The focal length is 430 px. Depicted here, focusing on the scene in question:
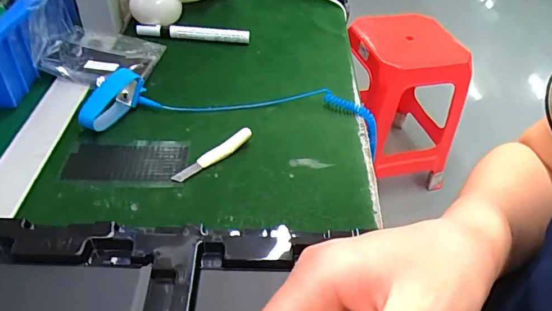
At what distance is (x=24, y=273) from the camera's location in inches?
10.02

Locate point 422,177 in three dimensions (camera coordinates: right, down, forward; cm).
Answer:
(49.6, 7.6, 144.5)

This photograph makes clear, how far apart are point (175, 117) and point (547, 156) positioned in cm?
33.1

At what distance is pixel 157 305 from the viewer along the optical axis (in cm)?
24.5

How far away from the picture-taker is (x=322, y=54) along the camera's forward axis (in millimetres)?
538

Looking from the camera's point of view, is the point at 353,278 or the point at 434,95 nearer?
the point at 353,278

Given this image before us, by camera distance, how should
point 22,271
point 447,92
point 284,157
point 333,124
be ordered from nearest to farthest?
point 22,271 → point 284,157 → point 333,124 → point 447,92

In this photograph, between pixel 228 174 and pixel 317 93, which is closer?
pixel 228 174

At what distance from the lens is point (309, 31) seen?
1.887 feet

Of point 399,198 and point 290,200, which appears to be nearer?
point 290,200

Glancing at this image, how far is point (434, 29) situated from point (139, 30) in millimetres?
908

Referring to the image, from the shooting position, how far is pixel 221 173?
0.386m

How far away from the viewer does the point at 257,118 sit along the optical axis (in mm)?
448

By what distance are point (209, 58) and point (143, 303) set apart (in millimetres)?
341

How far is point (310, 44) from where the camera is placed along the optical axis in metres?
0.550

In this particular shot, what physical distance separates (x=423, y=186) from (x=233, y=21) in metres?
1.086

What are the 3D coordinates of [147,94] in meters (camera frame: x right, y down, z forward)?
(-0.133, -0.064, 0.443)

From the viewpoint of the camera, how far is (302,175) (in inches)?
15.58

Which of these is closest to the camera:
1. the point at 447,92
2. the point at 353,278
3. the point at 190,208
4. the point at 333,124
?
the point at 353,278

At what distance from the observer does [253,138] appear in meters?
0.414

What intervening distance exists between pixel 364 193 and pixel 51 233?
0.249m

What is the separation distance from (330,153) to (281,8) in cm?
30.3

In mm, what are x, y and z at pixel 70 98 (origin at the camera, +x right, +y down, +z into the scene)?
(-215, -59, 447)
